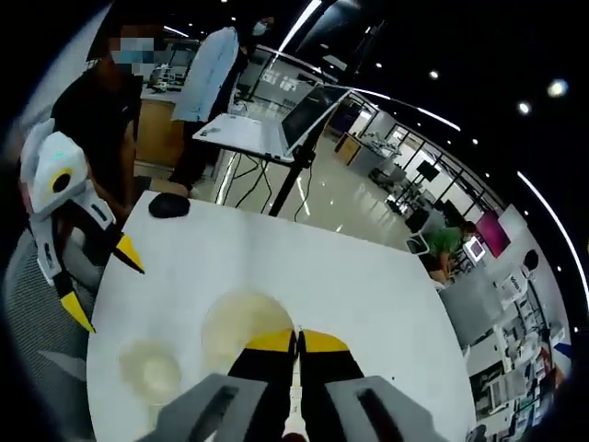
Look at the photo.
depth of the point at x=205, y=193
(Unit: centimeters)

154.5 cm.

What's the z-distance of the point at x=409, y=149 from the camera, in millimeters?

4470 mm.

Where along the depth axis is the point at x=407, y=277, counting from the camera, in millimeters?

691 mm.

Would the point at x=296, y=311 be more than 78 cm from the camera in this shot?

Nope.

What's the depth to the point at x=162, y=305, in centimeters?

24.6 cm.

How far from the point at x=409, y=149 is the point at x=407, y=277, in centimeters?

539.6 cm.

